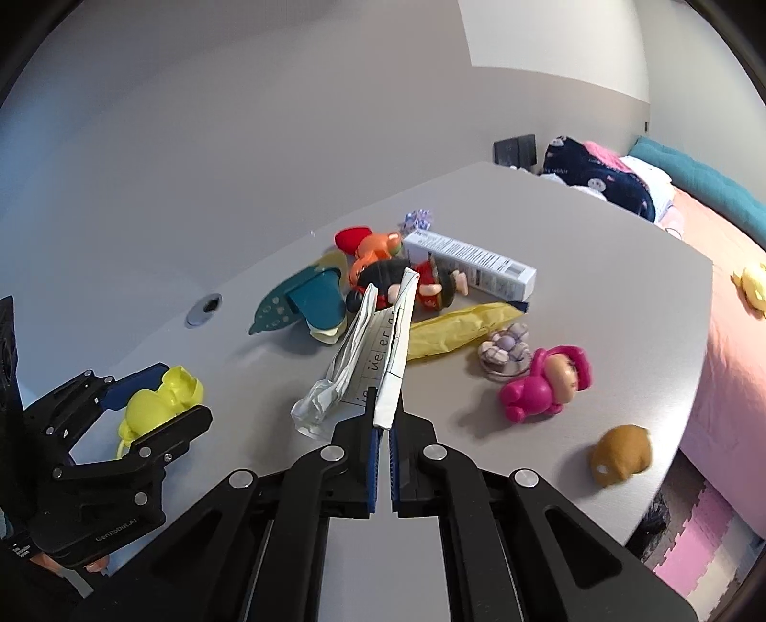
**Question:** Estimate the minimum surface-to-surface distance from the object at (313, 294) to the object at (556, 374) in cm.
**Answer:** 13 cm.

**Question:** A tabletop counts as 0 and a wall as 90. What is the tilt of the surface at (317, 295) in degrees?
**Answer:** 33 deg.

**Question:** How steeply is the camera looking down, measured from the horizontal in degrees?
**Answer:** 43 deg.

